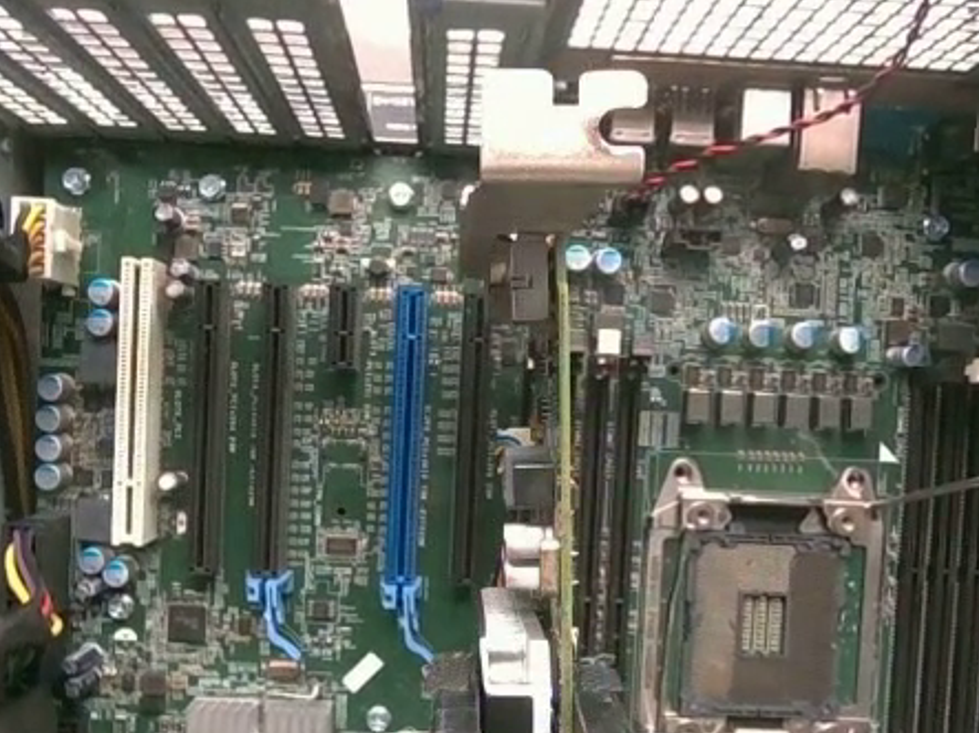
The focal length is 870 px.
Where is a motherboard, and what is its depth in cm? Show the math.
Position in the image: (303, 420)
Edge pixels: (43, 493), (911, 456)
Size in the image = sqrt((911 - 43)**2 + (493 - 456)**2) = 869 px
Actual size ~ 27.5 cm
Distance from the camera = focal length * actual size / size in the image = 870 * 27.5 / 869 = 27.5 cm
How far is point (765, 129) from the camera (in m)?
0.25
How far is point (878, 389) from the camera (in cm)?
27.8
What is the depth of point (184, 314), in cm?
27.0
